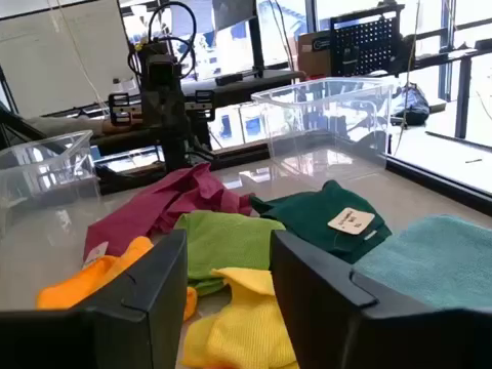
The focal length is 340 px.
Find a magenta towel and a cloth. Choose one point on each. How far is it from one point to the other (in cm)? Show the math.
Magenta towel: pixel (189, 191), depth ≈ 55.3 cm
Cloth: pixel (304, 210), depth ≈ 39.4 cm
Gap across the image ≈ 14.3 cm
Depth gap = 55.3 - 39.4 = 15.9 cm
Distance = √(gap across the image² + depth gap²) = √(14.3² + 15.9²) = 21.4 cm
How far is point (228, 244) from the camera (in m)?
0.35
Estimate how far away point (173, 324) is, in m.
0.08
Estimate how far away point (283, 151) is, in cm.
64.6
